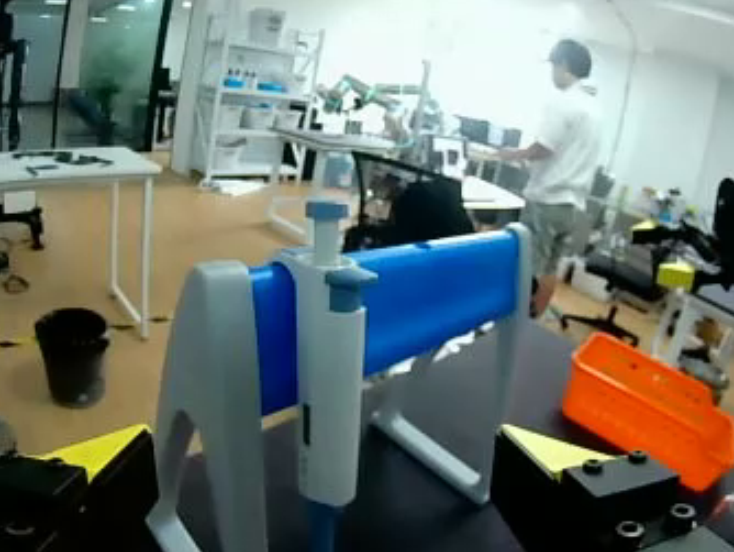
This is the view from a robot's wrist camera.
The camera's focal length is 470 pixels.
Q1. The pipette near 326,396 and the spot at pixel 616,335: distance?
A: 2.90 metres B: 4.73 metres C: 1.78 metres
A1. A

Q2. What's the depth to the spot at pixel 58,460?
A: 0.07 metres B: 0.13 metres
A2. A

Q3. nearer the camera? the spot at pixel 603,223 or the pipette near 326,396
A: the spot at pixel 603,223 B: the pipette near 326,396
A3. B

